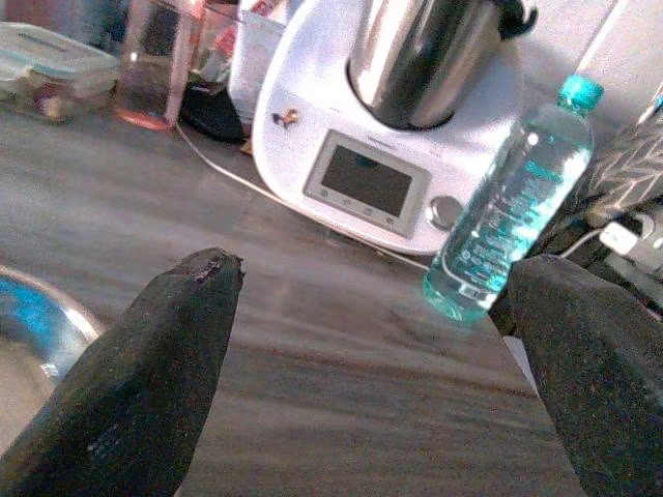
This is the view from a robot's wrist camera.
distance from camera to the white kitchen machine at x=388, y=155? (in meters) Somewhere near 0.466 m.
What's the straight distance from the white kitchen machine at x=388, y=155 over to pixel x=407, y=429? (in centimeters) About 30.1 cm, straight-line.
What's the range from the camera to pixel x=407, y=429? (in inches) Roughly 9.8 in from the viewpoint.
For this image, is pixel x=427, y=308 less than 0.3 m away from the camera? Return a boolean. false
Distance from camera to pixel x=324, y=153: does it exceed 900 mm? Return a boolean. false
